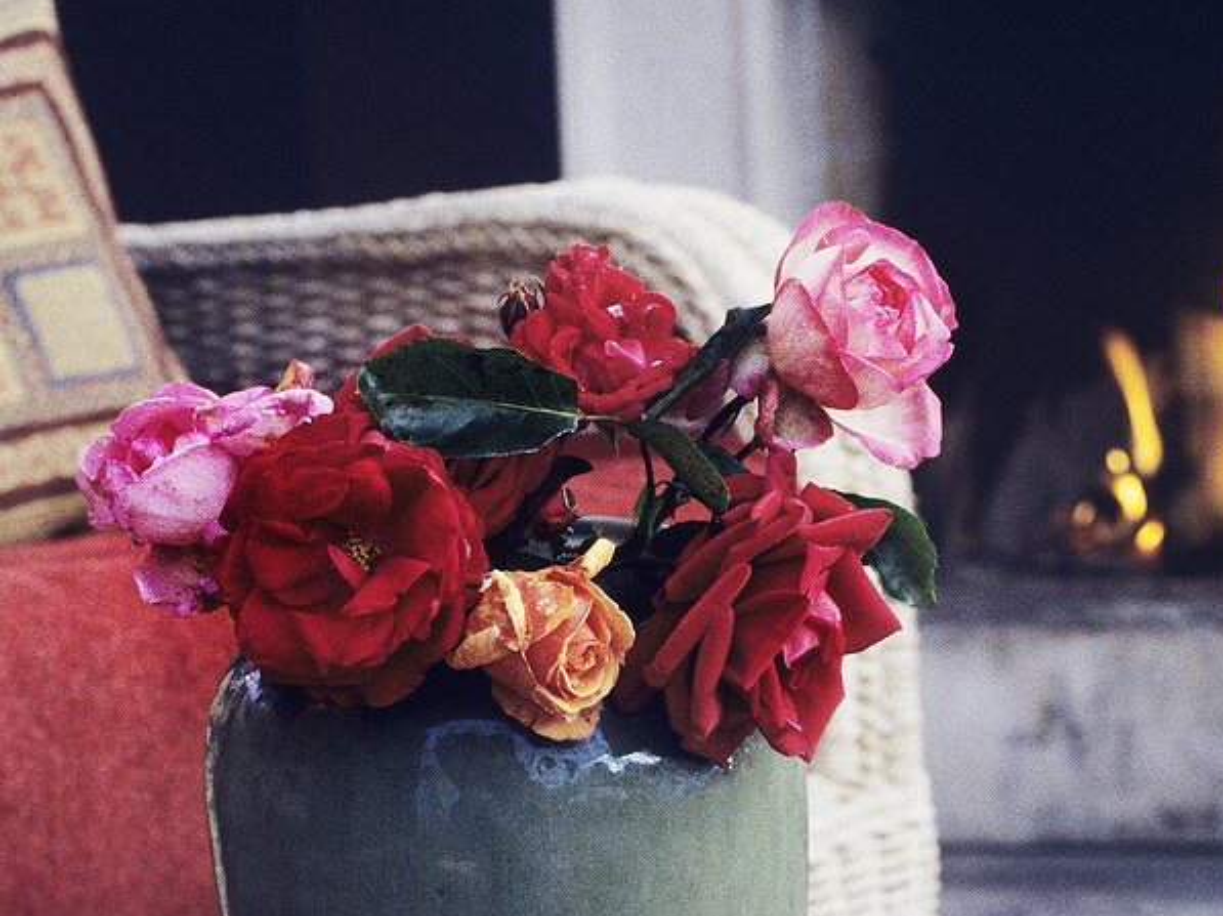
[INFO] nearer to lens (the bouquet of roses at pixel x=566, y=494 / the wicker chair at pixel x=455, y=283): bouquet of roses
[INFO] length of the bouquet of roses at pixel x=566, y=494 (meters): 0.262
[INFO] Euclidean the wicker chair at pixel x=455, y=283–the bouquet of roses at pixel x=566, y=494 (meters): 0.914
